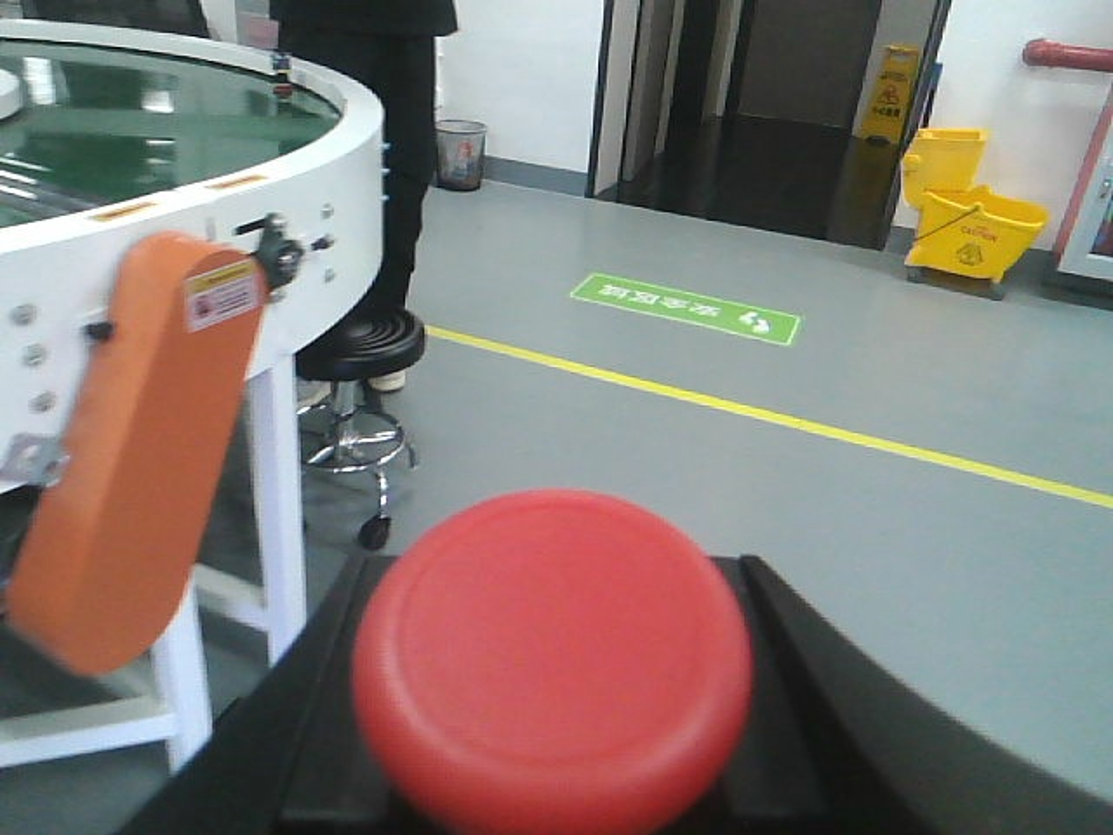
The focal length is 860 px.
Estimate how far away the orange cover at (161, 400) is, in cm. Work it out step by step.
True size ≈ 42.5 cm
Endpoints: (68, 667), (217, 244)
Apparent size = √((217 − 68)² + (667 − 244)²) = 448 px
Distance from the camera = focal length × true size ÷ apparent size = 860 × 42.5 ÷ 448 = 81.6 cm
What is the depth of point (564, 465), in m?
2.018
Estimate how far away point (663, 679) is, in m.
0.078
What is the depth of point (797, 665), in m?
0.088
